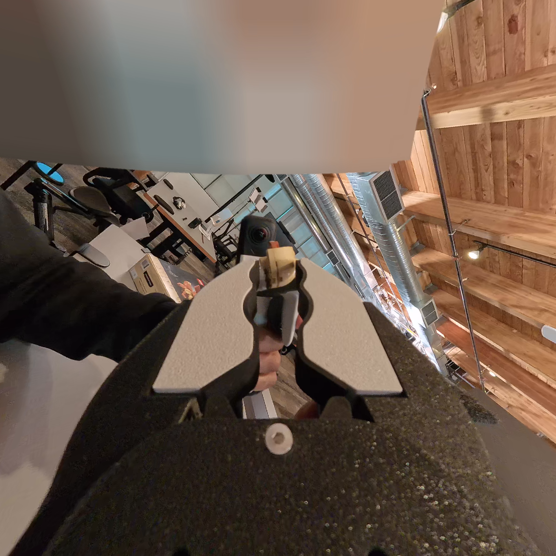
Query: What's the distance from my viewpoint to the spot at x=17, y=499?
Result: 0.23 m.
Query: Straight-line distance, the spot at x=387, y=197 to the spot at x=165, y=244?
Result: 2.62 m.
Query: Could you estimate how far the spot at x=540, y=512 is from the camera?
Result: 0.43 m.
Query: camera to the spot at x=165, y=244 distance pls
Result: 2.05 m.
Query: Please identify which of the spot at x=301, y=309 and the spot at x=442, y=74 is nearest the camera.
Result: The spot at x=301, y=309.
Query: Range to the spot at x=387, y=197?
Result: 2.93 m.
